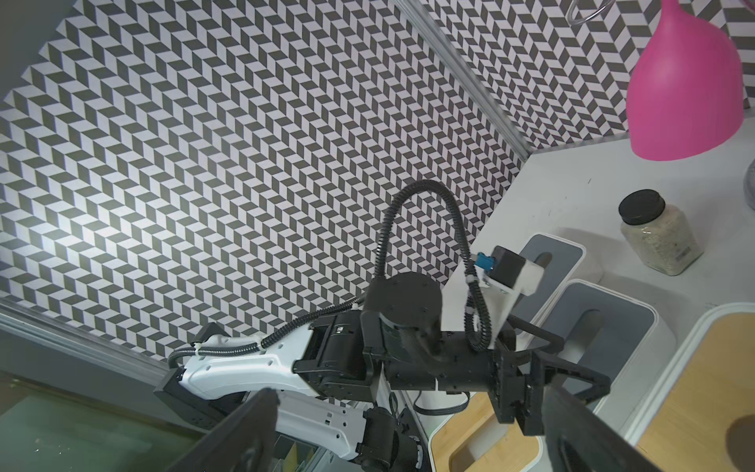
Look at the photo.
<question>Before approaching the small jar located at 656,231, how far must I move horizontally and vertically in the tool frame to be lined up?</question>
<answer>right: 30.5 centimetres, then down: 3.9 centimetres</answer>
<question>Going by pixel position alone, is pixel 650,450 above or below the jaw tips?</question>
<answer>below</answer>
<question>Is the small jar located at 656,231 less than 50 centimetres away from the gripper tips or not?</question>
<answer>yep</answer>
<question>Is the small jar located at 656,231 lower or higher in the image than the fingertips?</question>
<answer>higher</answer>
